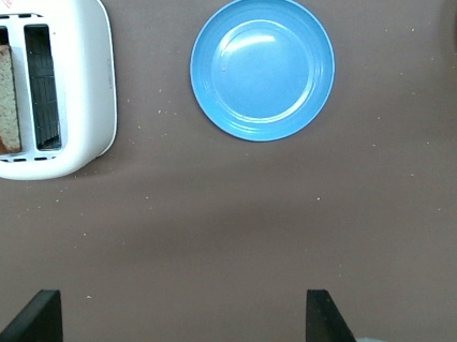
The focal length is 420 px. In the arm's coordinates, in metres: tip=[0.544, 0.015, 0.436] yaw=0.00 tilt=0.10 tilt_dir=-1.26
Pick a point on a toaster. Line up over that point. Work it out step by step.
Toaster: pixel (26, 8)
Where the gripper would land: (195, 129)
Gap right in the picture ≈ -0.163 m
Gap up in the picture ≈ 0.152 m
Picture right, in the arm's axes = (cos(yaw), sin(yaw)) = (cos(0.00), sin(0.00)) = (1.000, 0.000)
Picture up, in the arm's axes = (-sin(yaw), cos(yaw)) = (0.000, 1.000)
Move = gap right × picture right + gap up × picture up = -0.163 × (1.000, 0.000) + 0.152 × (0.000, 1.000) = (-0.163, 0.152) m
Target = tip + move = (0.544, 0.015) + (-0.163, 0.152) = (0.381, 0.167) m
Length of the move = √((-0.163)² + 0.152²) = 0.223 m
Already lined up (within 0.02 m)? 0.223 ≥ 0.02, so no
